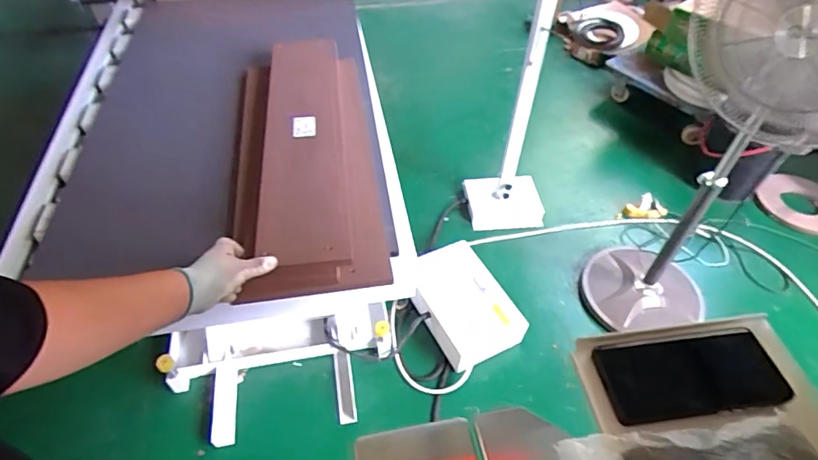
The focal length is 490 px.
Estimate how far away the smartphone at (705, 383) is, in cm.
46.4
